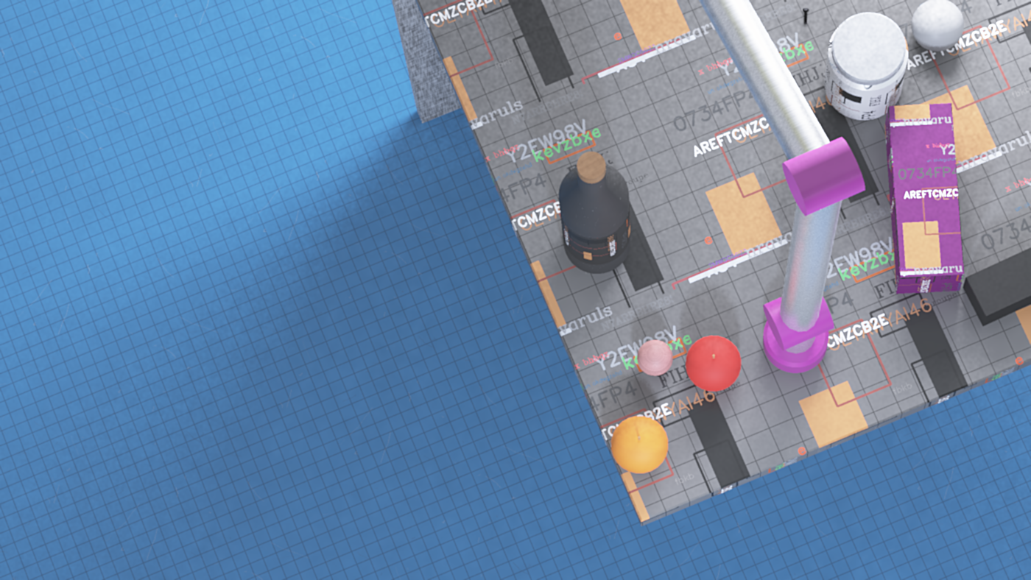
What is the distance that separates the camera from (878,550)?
4.795 meters

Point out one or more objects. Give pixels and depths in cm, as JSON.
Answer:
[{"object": "jar", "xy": [865, 66], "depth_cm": 406.4}, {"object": "ball", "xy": [937, 25], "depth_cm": 415.4}]

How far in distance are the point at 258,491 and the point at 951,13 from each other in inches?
48.00

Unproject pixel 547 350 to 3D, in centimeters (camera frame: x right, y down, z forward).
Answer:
(4.2, 8.0, 488.0)

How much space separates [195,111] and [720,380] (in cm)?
117.3

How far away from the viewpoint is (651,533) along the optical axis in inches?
189.48

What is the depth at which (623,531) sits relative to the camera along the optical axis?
481.5cm

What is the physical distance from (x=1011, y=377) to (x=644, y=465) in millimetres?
942

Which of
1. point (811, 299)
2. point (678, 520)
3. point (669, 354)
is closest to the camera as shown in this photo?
point (811, 299)

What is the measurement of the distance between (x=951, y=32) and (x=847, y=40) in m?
0.152

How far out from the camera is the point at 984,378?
411.0 cm

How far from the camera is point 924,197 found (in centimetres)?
408.9

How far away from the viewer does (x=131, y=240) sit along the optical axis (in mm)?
4943

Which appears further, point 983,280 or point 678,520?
point 678,520

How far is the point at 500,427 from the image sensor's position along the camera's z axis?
485.7cm

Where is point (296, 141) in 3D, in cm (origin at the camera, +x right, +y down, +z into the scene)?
(-29.4, -19.9, 496.8)

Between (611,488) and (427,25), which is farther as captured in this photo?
(611,488)

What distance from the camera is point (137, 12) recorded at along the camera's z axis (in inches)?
197.78
